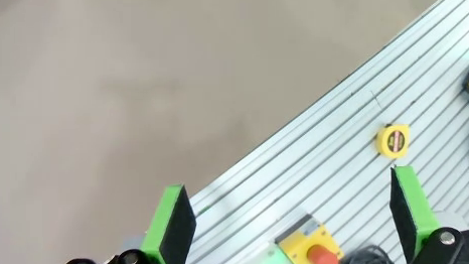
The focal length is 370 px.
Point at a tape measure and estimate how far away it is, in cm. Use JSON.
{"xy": [392, 140], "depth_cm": 62.1}
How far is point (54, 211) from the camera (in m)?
0.331
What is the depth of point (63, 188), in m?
0.337
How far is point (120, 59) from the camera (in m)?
0.365
